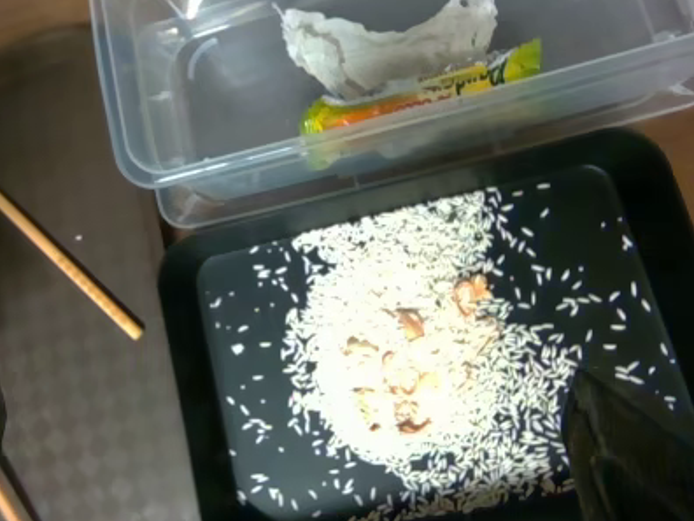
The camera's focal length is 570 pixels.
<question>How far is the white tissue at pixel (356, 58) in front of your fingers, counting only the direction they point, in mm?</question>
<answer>Approx. 264 millimetres</answer>
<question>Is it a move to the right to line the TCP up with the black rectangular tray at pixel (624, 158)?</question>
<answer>Yes</answer>
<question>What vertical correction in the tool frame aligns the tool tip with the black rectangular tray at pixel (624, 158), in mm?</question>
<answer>31 millimetres down</answer>
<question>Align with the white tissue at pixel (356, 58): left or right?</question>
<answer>Right</answer>
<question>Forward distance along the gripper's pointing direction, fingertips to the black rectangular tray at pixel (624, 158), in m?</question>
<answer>Approx. 0.218 metres</answer>
